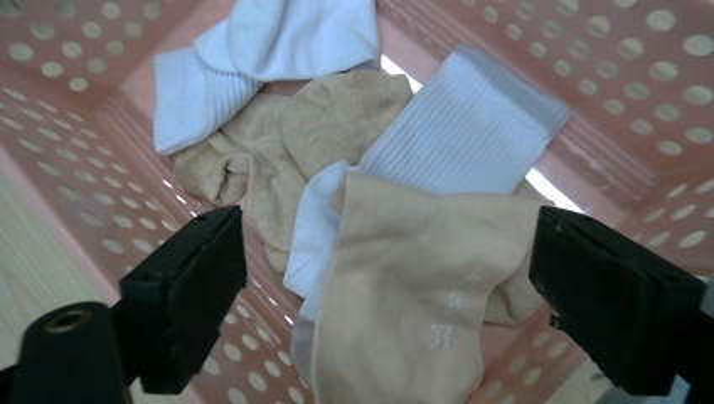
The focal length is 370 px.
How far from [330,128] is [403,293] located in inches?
3.48

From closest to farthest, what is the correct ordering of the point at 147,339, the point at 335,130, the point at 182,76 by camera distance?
the point at 147,339 → the point at 335,130 → the point at 182,76

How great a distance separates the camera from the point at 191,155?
0.205 m

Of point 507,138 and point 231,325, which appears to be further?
point 507,138

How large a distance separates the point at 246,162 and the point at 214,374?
0.103 m

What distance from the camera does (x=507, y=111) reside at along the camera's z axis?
0.619 ft

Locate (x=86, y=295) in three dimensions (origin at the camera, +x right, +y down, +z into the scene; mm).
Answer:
(-158, 55, 213)

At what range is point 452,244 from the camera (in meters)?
0.158

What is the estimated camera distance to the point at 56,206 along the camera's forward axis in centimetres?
13.4

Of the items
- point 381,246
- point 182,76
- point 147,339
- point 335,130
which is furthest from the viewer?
point 182,76

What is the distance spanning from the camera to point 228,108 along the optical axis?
19.9cm

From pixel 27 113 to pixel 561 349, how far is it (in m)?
0.257

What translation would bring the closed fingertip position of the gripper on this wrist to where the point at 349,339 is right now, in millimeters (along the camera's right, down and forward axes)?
(-12, 51, 41)

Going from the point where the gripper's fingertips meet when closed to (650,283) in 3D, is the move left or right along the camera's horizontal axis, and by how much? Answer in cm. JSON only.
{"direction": "right", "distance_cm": 4.0}

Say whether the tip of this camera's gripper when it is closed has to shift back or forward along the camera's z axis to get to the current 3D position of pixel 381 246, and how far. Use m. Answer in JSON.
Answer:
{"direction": "forward", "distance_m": 0.042}

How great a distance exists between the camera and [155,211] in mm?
190

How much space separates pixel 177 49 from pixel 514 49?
0.648ft

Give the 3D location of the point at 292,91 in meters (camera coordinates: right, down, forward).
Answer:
(-0.037, -0.063, 0.209)

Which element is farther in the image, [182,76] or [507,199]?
[182,76]

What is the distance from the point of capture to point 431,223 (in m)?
0.157

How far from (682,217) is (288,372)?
0.176m

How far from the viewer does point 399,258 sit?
0.516 ft

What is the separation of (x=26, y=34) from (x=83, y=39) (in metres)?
0.024

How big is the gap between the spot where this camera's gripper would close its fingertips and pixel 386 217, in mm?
39

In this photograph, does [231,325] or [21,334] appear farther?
[21,334]

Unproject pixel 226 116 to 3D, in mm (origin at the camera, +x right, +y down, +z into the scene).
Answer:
(-71, -46, 200)

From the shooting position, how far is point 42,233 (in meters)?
0.222
